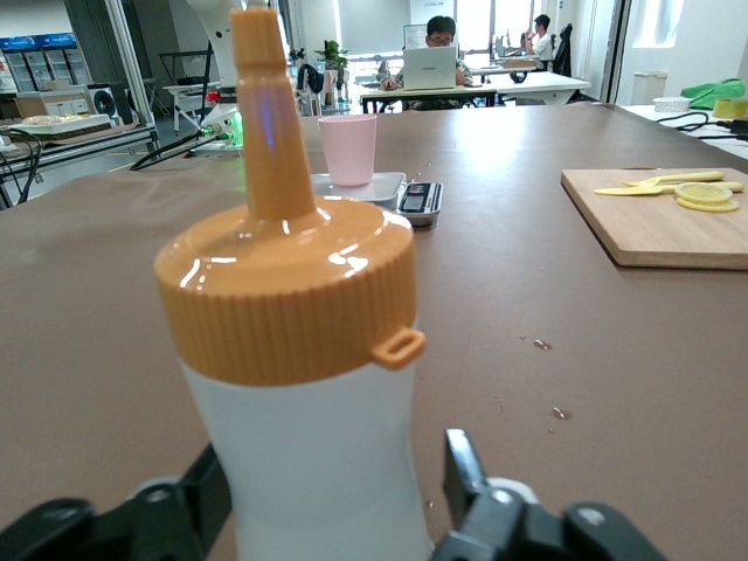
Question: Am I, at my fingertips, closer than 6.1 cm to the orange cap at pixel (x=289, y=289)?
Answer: No

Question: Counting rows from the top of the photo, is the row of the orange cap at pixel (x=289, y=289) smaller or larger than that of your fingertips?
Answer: Smaller

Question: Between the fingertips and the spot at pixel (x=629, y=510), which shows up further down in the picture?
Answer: The spot at pixel (x=629, y=510)

